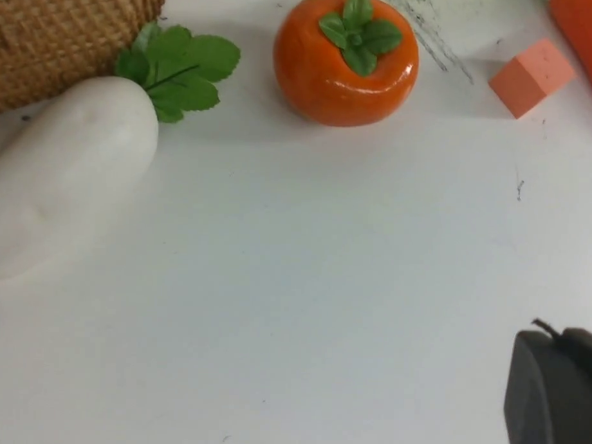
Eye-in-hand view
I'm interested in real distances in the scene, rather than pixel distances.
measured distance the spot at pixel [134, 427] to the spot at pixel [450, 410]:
17.8cm
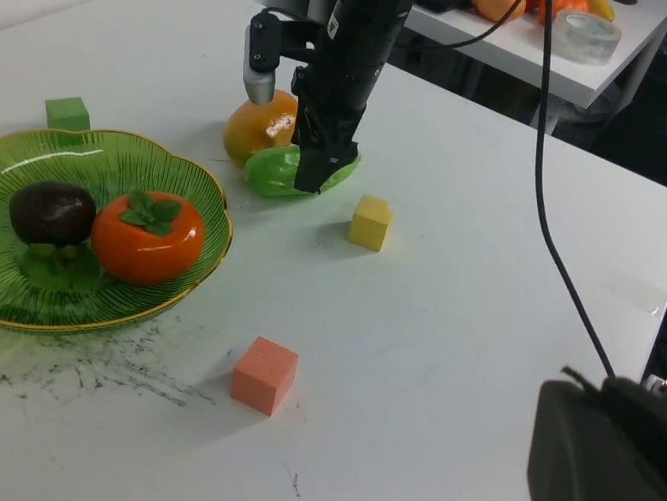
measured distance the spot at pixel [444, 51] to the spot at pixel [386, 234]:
65.2cm
